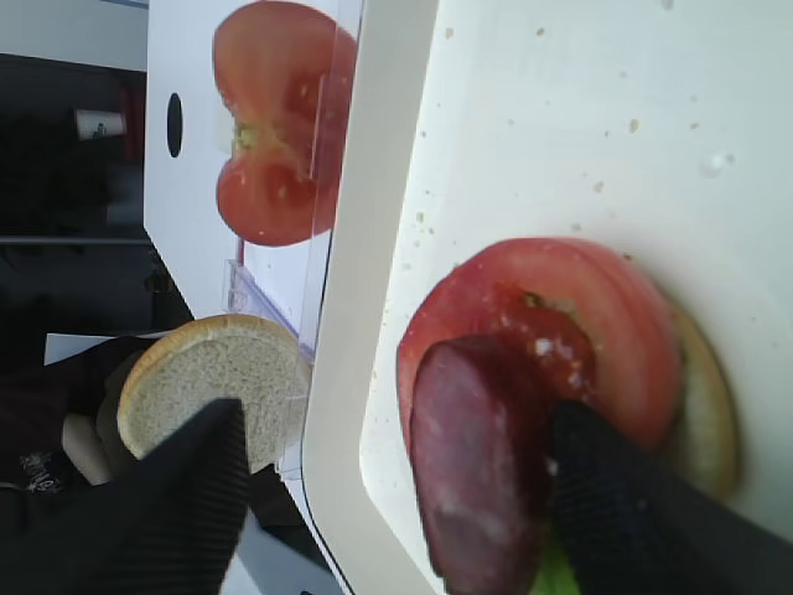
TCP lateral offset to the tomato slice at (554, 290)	1.4 in to the right
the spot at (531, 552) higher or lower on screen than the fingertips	Lower
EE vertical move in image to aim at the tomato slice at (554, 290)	Up
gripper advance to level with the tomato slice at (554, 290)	1.0 in
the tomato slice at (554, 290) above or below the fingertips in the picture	Above
